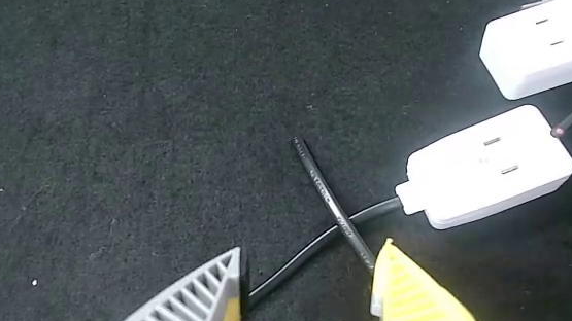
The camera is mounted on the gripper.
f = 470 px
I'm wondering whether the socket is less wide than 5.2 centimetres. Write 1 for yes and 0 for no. 1
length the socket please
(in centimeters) 5.7 centimetres.
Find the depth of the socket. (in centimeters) 16.2 centimetres.
